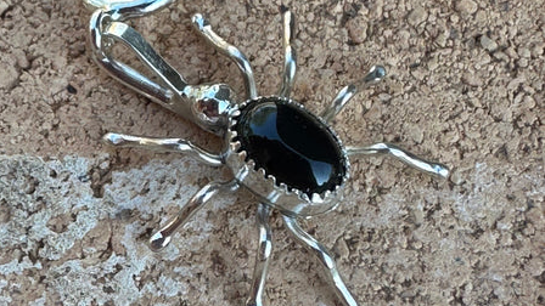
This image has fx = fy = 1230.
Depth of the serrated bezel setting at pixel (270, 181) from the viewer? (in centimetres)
Its depth is about 9.8 cm.

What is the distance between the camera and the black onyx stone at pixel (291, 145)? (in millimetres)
99 mm from the camera.

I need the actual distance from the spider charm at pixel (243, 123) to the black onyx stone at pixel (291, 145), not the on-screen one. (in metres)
I get 0.004 m.

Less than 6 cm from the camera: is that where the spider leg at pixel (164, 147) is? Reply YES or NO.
NO.

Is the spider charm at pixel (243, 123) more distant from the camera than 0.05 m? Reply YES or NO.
YES.

